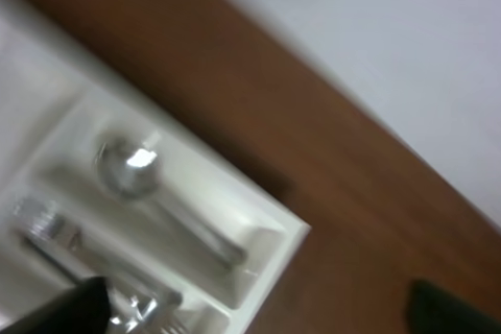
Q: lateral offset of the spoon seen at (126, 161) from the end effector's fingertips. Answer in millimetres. left: 142 mm
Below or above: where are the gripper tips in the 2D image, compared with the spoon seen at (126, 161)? below
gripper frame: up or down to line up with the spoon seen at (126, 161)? down
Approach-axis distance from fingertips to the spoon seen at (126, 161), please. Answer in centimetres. 26.9 cm
